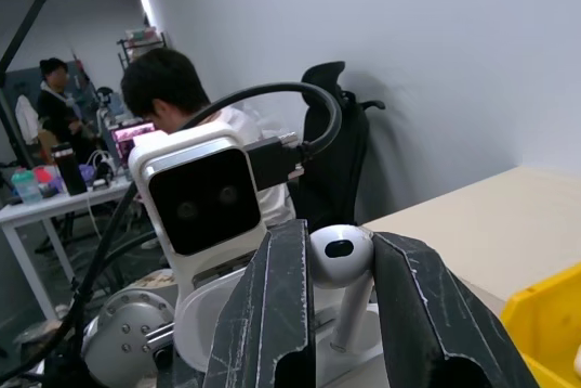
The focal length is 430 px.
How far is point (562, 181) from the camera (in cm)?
76.1
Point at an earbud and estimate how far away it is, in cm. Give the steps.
Pixel: (342, 247)
Endpoints: (341, 225), (344, 286)
Span in the image = sqrt((344 - 341)^2 + (286 - 225)^2) = 61 px
Actual span: about 1.4 cm
Depth = focal length * actual span / span in the image = 430 * 1.4 / 61 = 9.9 cm
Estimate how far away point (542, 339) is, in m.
0.354
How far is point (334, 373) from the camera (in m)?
0.134
